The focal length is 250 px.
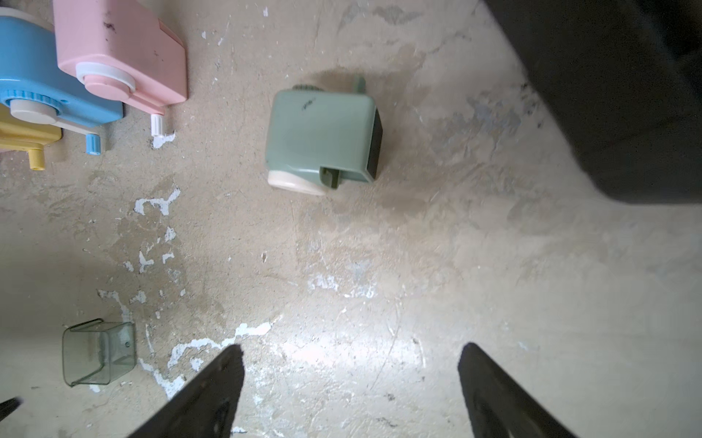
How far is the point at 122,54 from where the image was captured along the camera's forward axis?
19.3 cm

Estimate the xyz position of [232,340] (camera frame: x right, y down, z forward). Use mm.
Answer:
(-116, 113, 244)

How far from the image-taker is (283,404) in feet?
0.763

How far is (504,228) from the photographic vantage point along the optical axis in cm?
19.7

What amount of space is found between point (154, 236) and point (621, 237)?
41.9 cm

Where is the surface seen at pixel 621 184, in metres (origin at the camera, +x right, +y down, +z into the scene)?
(0.176, -0.020, 0.159)

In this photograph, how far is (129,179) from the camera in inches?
10.74

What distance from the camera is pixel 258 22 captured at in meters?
0.244

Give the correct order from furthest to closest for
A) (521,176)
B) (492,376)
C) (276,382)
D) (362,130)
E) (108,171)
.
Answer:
(108,171), (276,382), (521,176), (362,130), (492,376)

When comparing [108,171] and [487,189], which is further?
[108,171]

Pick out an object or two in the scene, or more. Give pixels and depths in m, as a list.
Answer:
- green pencil sharpener (322, 140): 0.168 m

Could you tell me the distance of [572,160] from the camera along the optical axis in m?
0.188

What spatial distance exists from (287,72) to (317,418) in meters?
0.304

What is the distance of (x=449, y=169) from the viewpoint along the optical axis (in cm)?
20.6

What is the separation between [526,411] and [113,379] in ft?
1.260

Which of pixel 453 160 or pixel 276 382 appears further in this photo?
pixel 276 382

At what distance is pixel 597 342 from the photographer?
0.601ft

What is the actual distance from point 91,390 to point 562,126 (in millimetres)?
527
